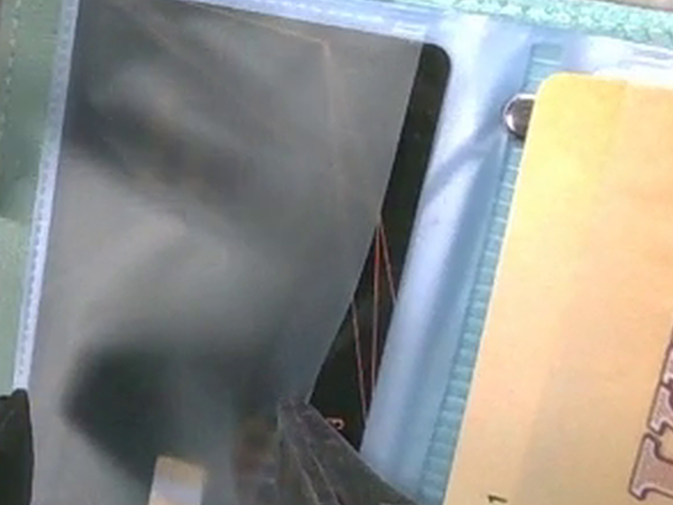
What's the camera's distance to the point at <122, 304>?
156 millimetres

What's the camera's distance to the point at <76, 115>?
156 millimetres

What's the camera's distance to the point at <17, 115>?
161 millimetres

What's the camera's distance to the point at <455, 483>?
139 millimetres

